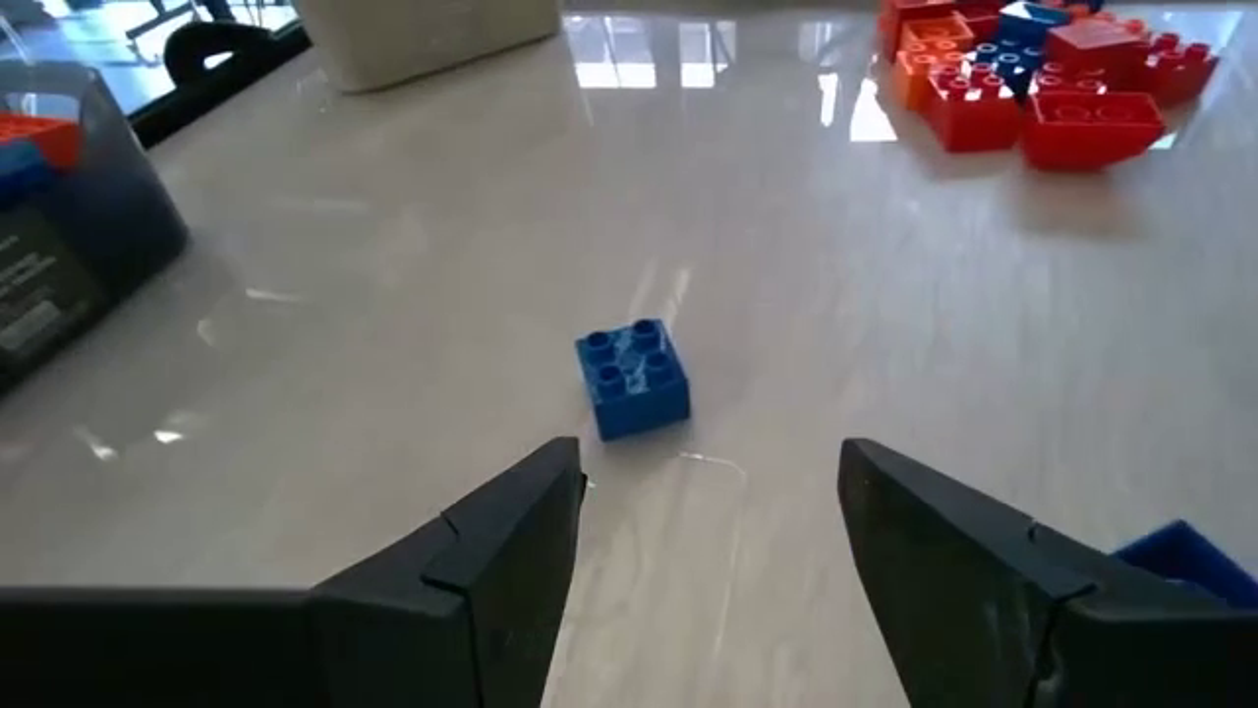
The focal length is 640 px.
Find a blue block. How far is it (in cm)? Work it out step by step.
Location: (633, 380)
Edge pixels: (620, 326), (649, 429)
Size in the image = √((649 − 620)² + (429 − 326)²) = 107 px
Actual size ≈ 3.6 cm
Depth = focal length × actual size ÷ size in the image = 640 × 3.6 ÷ 107 = 21.5 cm
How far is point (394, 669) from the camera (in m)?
0.049
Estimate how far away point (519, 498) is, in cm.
8.1
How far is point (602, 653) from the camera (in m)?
0.165
